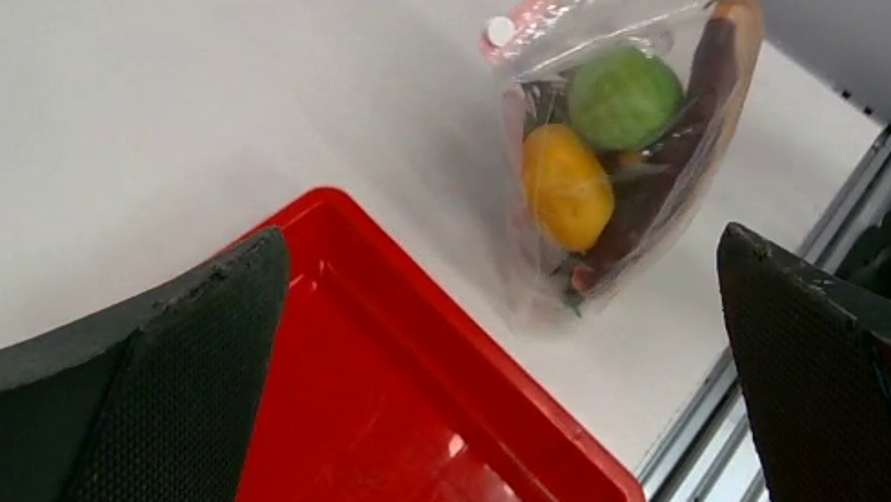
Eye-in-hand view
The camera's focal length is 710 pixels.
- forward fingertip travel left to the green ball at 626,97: 23.2 centimetres
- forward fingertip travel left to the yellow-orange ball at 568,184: 20.0 centimetres
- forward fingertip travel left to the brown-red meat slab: 21.1 centimetres
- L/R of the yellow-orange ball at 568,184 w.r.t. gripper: Right
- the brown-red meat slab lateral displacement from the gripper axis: 11.4 centimetres right
